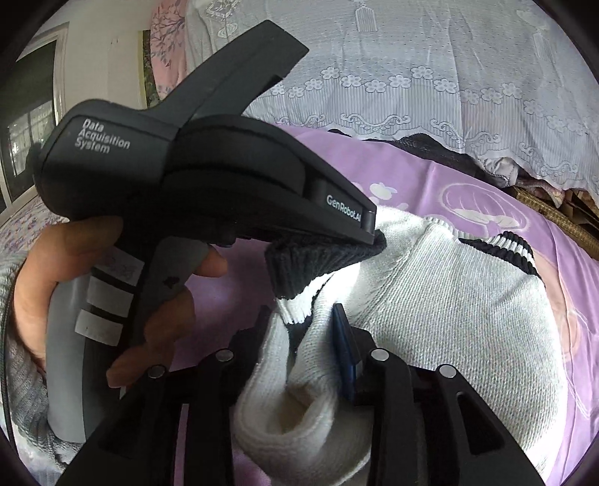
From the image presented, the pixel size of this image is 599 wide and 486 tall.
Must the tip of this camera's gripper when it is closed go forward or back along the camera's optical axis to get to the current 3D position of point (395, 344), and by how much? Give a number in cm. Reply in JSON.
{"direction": "back", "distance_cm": 3.5}

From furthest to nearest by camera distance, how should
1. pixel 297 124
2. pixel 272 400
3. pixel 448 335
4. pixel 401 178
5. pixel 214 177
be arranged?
pixel 297 124
pixel 401 178
pixel 448 335
pixel 272 400
pixel 214 177

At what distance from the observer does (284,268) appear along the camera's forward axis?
0.278 ft

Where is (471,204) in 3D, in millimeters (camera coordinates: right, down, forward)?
(247, -73, 263)

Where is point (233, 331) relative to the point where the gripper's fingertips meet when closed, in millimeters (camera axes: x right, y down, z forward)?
(-44, 12, 8)

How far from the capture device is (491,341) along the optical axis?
0.080 meters

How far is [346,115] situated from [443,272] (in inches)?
20.95

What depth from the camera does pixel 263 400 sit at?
2.61 inches

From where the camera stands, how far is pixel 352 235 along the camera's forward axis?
8.3cm

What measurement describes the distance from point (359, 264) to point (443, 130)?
486 mm

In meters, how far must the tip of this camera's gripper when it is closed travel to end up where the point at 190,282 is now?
0.092

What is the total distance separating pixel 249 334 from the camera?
89mm

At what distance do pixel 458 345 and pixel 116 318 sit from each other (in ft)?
0.486

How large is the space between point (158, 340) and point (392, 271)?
4.94 inches

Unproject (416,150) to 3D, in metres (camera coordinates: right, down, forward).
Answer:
(0.282, -0.256, 0.471)

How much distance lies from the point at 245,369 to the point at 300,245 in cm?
4.9

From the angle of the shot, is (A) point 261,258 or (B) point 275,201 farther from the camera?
(A) point 261,258

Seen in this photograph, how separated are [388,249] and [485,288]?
0.071 metres

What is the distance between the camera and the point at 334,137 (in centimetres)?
43.6

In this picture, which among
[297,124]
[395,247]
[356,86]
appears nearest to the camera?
[395,247]

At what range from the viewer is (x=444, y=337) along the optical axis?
92mm

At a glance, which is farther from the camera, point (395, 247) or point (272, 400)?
point (395, 247)

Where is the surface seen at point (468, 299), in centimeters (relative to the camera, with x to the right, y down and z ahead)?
(9.6, 2.5, 10.5)

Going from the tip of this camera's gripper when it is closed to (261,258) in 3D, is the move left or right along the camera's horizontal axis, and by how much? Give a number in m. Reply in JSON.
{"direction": "left", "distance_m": 0.033}

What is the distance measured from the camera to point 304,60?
0.455 metres

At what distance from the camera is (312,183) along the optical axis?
6.6 centimetres

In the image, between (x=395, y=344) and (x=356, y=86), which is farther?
(x=356, y=86)
